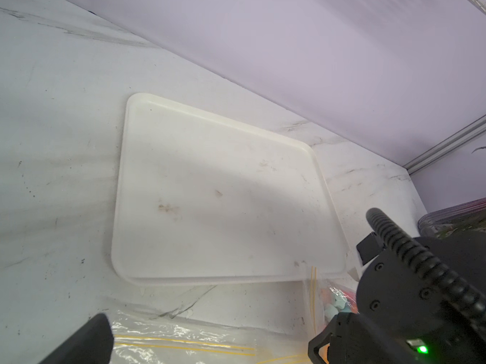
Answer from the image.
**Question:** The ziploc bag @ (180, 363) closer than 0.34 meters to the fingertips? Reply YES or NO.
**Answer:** YES

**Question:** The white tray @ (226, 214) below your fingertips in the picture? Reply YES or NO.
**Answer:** NO

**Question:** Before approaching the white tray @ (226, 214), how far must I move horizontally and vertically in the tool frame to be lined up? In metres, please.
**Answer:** left by 0.010 meters / down by 0.094 meters

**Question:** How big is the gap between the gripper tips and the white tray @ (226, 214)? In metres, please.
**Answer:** 0.250 meters

